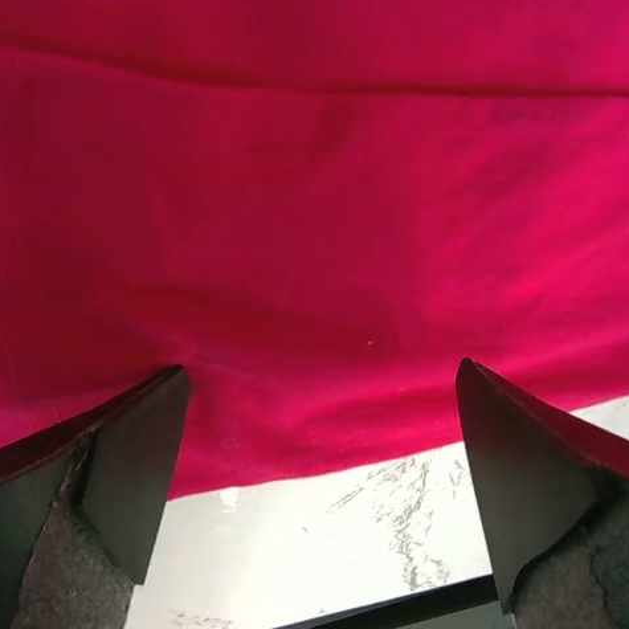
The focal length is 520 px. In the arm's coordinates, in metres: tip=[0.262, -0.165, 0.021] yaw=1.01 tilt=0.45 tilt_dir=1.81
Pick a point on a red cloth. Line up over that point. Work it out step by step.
Red cloth: pixel (313, 199)
Where the gripper would land: (306, 358)
Offset right in the picture ≈ 0.004 m
Offset up in the picture ≈ 0.048 m
Picture right, in the arm's axes = (cos(yaw), sin(yaw)) = (cos(1.01), sin(1.01)) = (0.532, 0.847)
Picture up, in the arm's axes = (-sin(yaw), cos(yaw)) = (-0.847, 0.532)
Move = offset right × picture right + offset up × picture up = 0.004 × (0.532, 0.847) + 0.048 × (-0.847, 0.532) = (-0.039, 0.029) m
Goal = tip + move = (0.262, -0.165) + (-0.039, 0.029) = (0.223, -0.136) m
Distance to move = √((-0.039)² + 0.029²) = 0.049 m
Already lined up (within 0.02 m)? 0.049 ≥ 0.02, so no
